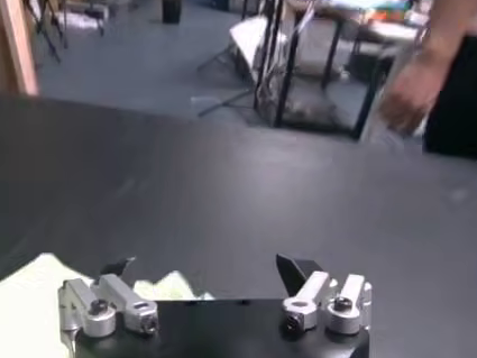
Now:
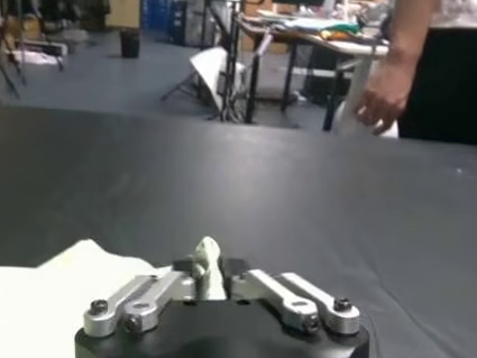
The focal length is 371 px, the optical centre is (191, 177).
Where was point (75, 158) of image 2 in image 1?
[93, 159]
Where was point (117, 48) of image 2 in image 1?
[158, 13]
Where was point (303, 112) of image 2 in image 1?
[343, 93]
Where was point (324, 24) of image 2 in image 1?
[371, 1]
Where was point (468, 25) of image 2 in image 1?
out of view
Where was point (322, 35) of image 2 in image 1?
[365, 16]
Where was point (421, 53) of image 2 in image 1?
[455, 55]
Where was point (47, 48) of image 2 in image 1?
[89, 11]
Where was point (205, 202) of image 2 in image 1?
[203, 213]
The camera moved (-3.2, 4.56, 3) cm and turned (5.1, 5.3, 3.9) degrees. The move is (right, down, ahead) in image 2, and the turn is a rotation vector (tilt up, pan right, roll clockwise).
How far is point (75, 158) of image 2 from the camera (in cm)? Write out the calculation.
Same point in image 1: (93, 159)
Lens distortion: small
Corrected for the turn = (93, 159) rotated by (-5.1, -5.3, -3.9) degrees = (55, 200)
Parallax in y = 200 − 158 = 42 px
Pixels from centre = 200 − 177 = 23 px
Depth = (focal length × move down − pixels from centre × move ahead) ÷ parallax = (371 × 4.56 − 23 × 3) ÷ 42 = (1691.76 − 69) ÷ 42 = 1622.76 ÷ 42 = 38.6 cm
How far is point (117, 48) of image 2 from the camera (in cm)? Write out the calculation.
Same point in image 1: (158, 13)
Lens distortion: small
Corrected for the turn = (158, 13) rotated by (-5.1, -5.3, -3.9) degrees = (115, 53)
Parallax in y = 53 − 48 = 5 px, too small to triangulate
Estimated depth ≈ 548.5 cm
